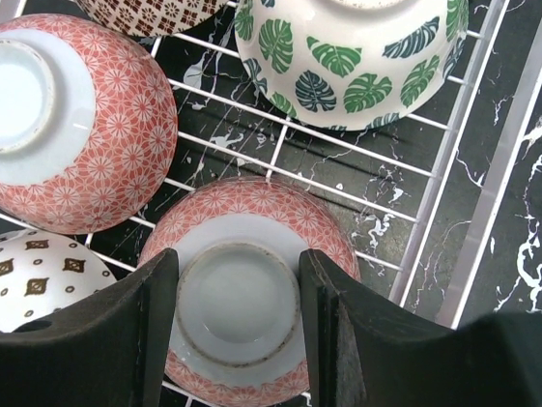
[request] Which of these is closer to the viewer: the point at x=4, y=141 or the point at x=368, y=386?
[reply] point at x=368, y=386
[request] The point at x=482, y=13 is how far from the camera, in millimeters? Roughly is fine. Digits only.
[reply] 247
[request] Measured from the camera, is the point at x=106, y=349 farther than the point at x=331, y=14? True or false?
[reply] false
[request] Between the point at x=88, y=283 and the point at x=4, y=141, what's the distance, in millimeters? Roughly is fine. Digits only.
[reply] 77
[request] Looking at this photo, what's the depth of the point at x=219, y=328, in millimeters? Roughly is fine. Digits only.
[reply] 143
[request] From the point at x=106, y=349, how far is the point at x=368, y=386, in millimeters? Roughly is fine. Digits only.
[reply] 46
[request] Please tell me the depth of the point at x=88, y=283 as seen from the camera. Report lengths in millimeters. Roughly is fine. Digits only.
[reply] 189
